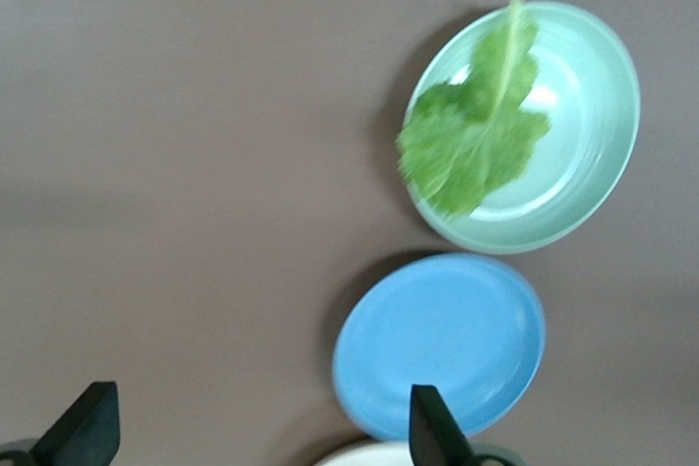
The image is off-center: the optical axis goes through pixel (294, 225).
[request] Express the leaf's location in a fingertip-centered frame whose axes match the camera (x forward, y right, z up). Units: mm.
[reply] 227, 147, 132
